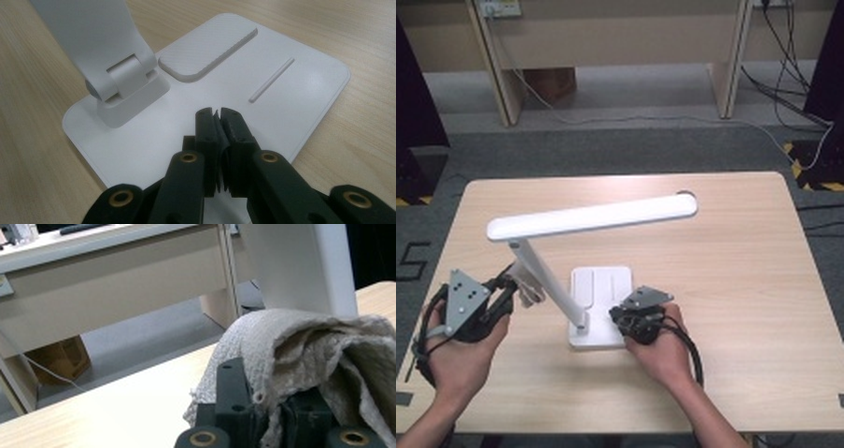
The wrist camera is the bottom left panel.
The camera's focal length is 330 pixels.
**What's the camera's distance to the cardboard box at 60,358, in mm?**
Its depth is about 1880 mm.

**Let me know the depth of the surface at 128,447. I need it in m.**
It's 0.400 m away.

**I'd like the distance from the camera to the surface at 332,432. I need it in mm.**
About 69 mm.

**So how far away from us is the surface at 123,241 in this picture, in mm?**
It's about 1548 mm away.

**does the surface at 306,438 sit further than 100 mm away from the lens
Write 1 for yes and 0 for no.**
0

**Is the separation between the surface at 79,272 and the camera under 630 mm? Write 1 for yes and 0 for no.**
0

